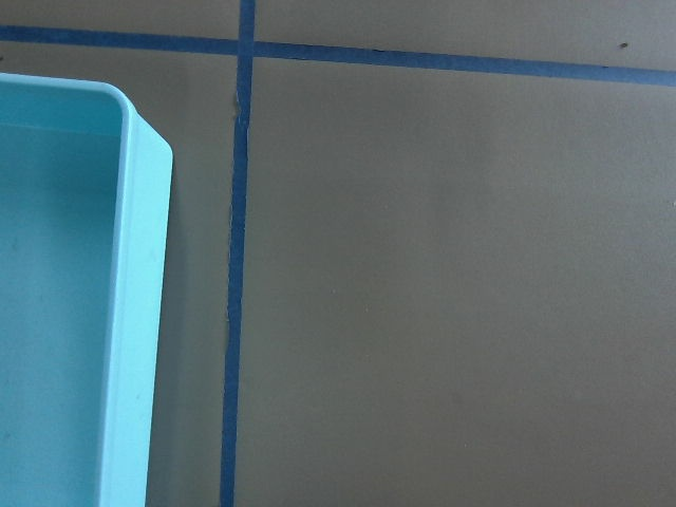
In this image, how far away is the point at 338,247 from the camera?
34.4cm

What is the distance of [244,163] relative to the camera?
0.338m

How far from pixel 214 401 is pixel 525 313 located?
23.1cm

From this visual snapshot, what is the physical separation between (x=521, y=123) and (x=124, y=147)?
0.261 metres

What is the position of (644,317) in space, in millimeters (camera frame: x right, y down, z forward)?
(225, 48, 358)

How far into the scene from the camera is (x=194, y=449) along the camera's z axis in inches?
13.58

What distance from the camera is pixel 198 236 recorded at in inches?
13.31

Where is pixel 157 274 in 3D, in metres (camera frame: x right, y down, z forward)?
(-0.118, 0.014, 0.319)

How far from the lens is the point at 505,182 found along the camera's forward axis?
34.8 cm

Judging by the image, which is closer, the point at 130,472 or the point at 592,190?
the point at 130,472

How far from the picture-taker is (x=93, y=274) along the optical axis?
1.091ft

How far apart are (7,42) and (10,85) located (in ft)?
0.427

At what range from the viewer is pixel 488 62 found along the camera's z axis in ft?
1.125

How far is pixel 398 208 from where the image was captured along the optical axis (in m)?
0.345

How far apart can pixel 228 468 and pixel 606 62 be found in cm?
39.5

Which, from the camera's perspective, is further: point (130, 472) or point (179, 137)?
point (179, 137)

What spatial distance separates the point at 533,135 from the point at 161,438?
340 millimetres

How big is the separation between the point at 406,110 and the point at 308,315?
0.159 meters

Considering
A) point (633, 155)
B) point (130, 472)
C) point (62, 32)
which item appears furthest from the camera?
point (633, 155)

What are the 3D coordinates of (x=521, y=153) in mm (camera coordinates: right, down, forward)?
(129, -70, 347)

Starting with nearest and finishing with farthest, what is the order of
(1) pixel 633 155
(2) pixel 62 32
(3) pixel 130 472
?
(3) pixel 130 472
(2) pixel 62 32
(1) pixel 633 155

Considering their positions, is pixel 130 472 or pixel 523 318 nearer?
pixel 130 472

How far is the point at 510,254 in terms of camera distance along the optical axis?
350 mm
